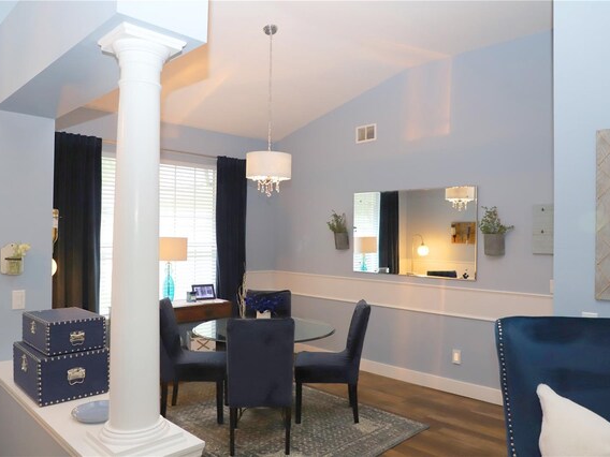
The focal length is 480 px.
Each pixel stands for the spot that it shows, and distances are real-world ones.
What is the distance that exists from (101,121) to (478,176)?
3875mm

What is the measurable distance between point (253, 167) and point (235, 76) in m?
1.36

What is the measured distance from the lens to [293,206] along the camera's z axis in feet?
21.1

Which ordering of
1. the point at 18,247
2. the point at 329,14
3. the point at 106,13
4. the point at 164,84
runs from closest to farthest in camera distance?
the point at 106,13 → the point at 18,247 → the point at 329,14 → the point at 164,84

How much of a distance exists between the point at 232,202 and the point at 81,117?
1987mm

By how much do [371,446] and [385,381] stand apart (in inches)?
64.1

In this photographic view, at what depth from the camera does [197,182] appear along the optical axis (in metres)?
5.88

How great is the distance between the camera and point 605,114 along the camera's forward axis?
2148 millimetres

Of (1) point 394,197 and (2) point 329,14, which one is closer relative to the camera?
(2) point 329,14

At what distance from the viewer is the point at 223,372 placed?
12.6 ft

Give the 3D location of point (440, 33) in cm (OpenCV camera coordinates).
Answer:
(120, -172, 421)

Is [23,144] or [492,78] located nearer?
[23,144]

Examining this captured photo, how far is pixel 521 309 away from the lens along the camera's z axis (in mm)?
4209

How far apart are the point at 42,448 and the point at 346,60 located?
4.05 metres

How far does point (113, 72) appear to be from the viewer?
2.18 metres

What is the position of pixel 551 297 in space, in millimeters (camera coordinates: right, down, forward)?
(2078, 584, 4016)

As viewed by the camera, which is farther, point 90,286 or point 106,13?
point 90,286

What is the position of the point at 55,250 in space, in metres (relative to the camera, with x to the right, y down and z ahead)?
(-2.36, 0.21, 4.55)

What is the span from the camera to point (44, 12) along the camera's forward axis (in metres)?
2.15

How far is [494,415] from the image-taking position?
410cm

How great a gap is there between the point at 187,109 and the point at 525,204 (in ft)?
12.0

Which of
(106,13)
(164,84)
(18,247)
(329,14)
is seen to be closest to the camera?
(106,13)

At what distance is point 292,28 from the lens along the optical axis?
4.08 metres
